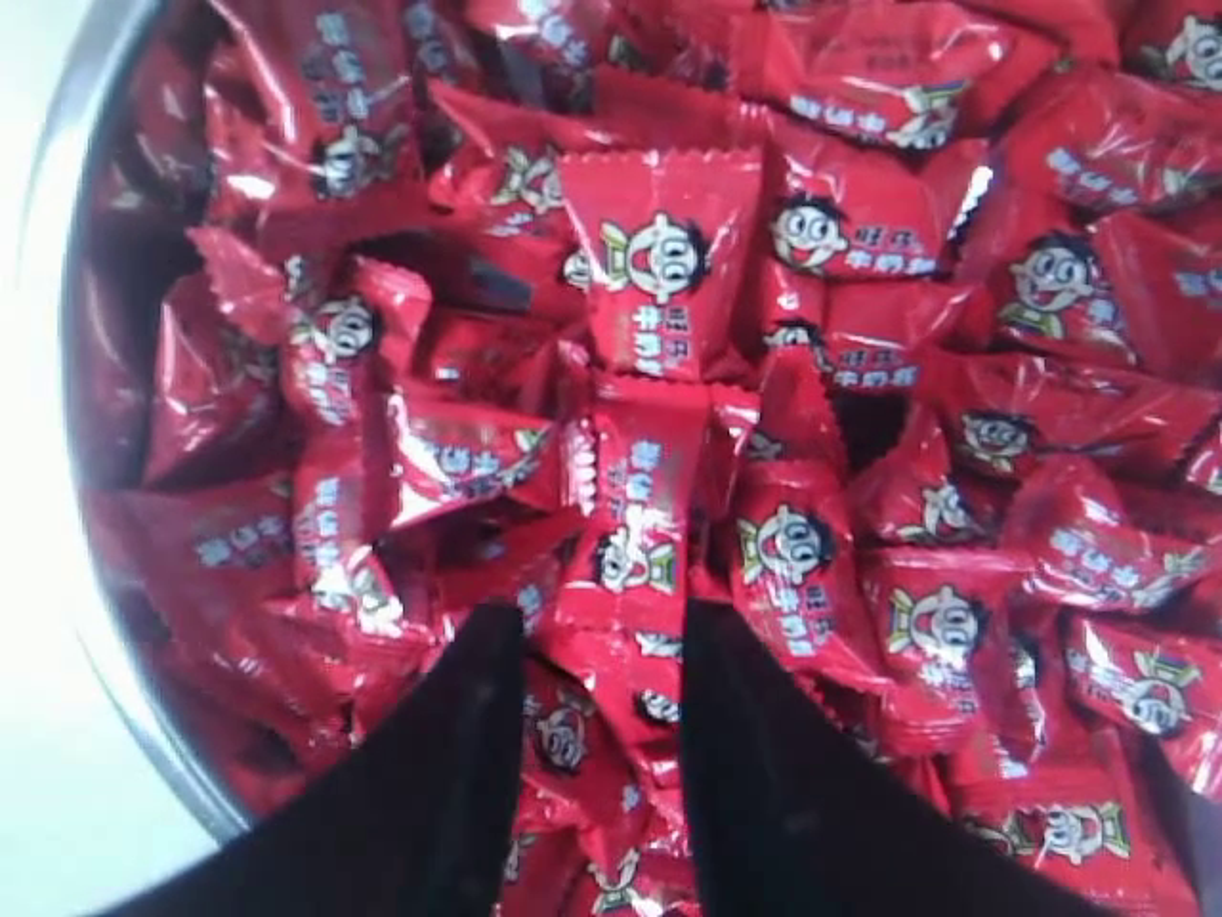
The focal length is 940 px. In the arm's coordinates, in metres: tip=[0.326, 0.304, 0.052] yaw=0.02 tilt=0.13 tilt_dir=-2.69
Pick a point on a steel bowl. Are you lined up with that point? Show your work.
Steel bowl: pixel (73, 319)
Spot straight below the gripper: (628, 530)
Error right in the image ~ -0.087 m
Error up in the image ~ 0.030 m
Image right, in the arm's axes = (cos(yaw), sin(yaw)) = (cos(0.02), sin(0.02)) = (1.000, 0.020)
Image up, in the arm's axes = (-sin(yaw), cos(yaw)) = (-0.020, 1.000)
Move = error right * image right + error up * image up = -0.087 * (1.000, 0.020) + 0.030 * (-0.020, 1.000) = (-0.088, 0.028) m
New position = tip + move = (0.326, 0.304) + (-0.088, 0.028) = (0.238, 0.332) m
Distance to move = sqrt((-0.088)**2 + 0.028**2) = 0.092 m
Lined up (within 0.02 m)? 0.092 >= 0.02, so no
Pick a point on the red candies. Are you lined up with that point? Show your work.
Red candies: pixel (898, 344)
Spot straight below the gripper: (628, 530)
Error right in the image ~ 0.041 m
Error up in the image ~ 0.028 m
Image right, in the arm's axes = (cos(yaw), sin(yaw)) = (cos(0.02), sin(0.02)) = (1.000, 0.020)
Image up, in the arm's axes = (-sin(yaw), cos(yaw)) = (-0.020, 1.000)
Move = error right * image right + error up * image up = 0.041 * (1.000, 0.020) + 0.028 * (-0.020, 1.000) = (0.040, 0.029) m
New position = tip + move = (0.326, 0.304) + (0.040, 0.029) = (0.366, 0.333) m
Distance to move = sqrt(0.040**2 + 0.029**2) = 0.049 m
Lined up (within 0.02 m)? 0.049 >= 0.02, so no
